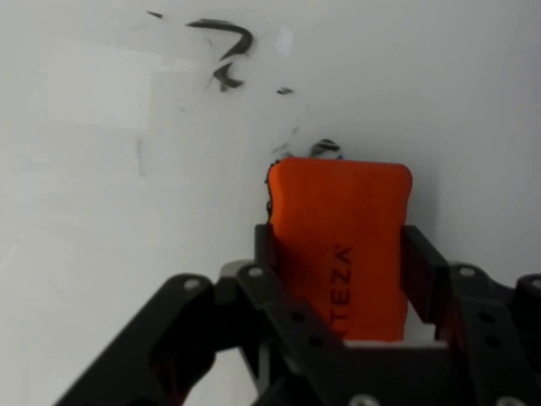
Input: Check whether the distance from the camera to the spot at pixel <196, 92> is below 0.2 m.
A. No B. Yes
Output: B
Input: What is the distance between the camera and the spot at pixel <174, 98>?
A. 0.09 m B. 0.17 m
Output: B
Input: Estimate how far from the lens the whiteboard at pixel <36, 225> is.
A. 0.09 m B. 0.29 m C. 0.16 m
Output: C
Input: For the log: distance between the whiteboard at pixel <36, 225> and the orange eraser at pixel <340, 192>?
A. 0.03 m B. 0.12 m C. 0.05 m D. 0.07 m
Output: B
Input: Of the two, the spot at pixel <499, 355> and the spot at pixel <377, 176>, which is closest to the camera?
A. the spot at pixel <499, 355> B. the spot at pixel <377, 176>
Output: A
